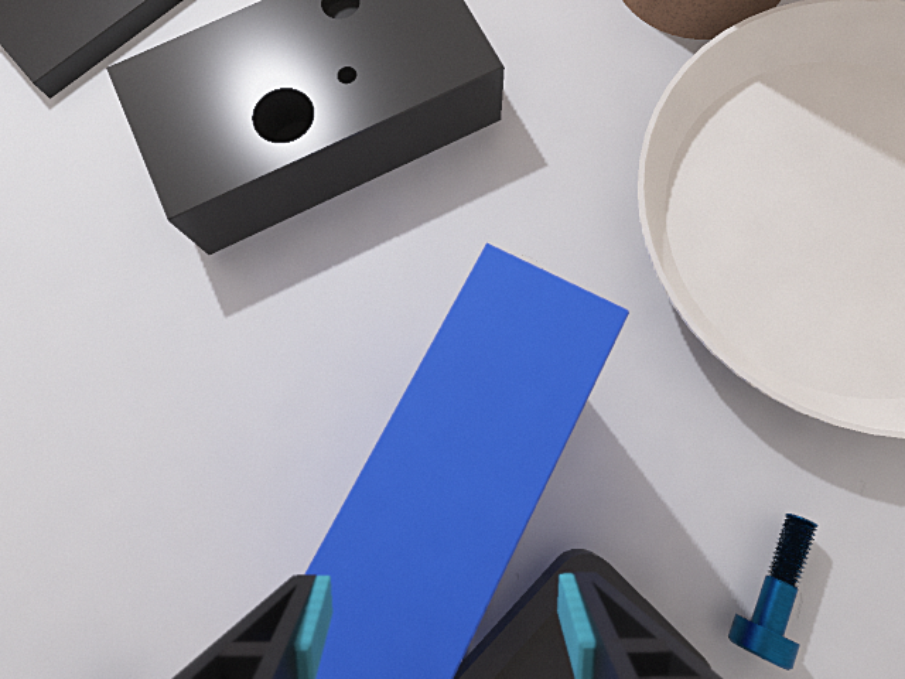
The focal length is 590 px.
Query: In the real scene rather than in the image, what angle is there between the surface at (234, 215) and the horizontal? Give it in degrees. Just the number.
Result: 90
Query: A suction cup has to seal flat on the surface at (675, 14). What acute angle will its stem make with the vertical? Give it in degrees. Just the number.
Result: 85
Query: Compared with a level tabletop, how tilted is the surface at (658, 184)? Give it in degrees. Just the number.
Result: 44
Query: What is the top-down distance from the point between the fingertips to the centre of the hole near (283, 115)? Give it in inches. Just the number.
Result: 6.2
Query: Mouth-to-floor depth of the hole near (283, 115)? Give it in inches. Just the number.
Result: 0.8
